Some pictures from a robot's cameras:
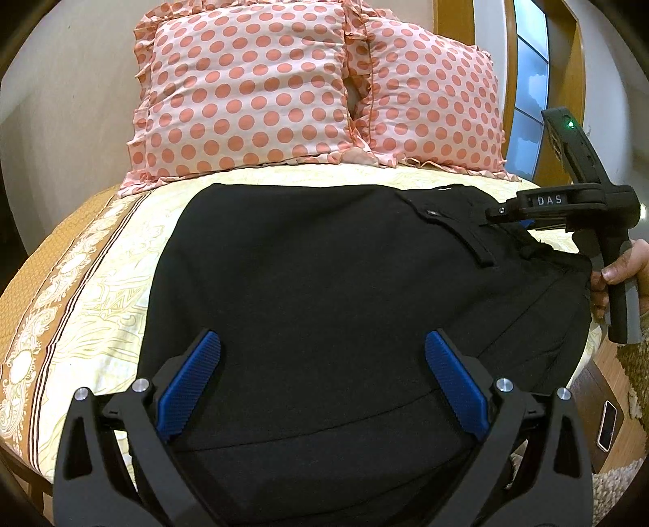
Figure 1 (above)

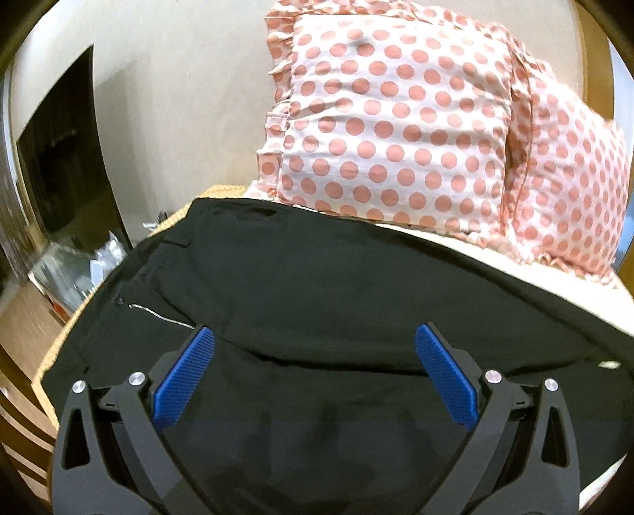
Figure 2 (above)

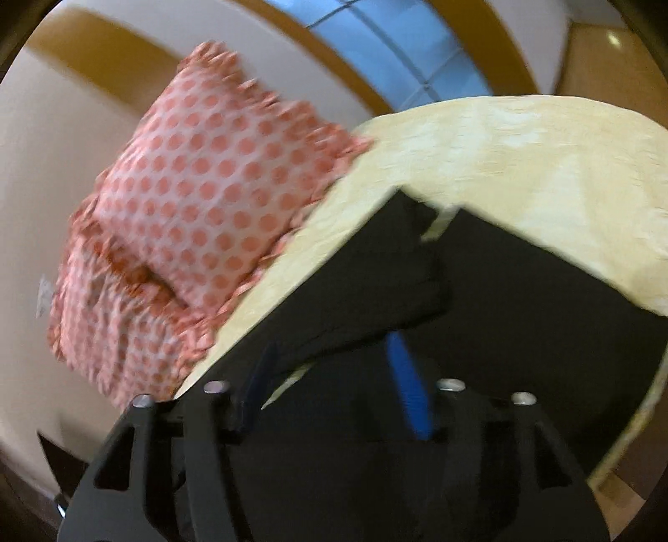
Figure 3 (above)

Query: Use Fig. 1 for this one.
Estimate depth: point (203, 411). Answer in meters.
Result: ~0.083m
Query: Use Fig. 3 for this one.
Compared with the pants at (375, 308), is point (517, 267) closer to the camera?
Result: yes
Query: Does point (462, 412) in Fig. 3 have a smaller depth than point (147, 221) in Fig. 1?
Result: yes
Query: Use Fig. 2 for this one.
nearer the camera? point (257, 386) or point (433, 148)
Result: point (257, 386)
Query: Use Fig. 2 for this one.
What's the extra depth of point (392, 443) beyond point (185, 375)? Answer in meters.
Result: ~0.064m
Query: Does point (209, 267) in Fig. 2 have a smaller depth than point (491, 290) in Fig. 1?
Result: no
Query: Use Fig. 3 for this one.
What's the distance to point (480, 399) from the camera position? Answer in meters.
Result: ~0.067m
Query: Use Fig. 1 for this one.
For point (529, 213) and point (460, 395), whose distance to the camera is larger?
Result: point (529, 213)
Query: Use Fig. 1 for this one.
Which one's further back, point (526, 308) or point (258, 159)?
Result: point (258, 159)
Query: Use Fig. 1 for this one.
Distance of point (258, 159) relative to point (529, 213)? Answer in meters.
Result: ~0.408m
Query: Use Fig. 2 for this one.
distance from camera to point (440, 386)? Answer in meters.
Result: ~0.079m
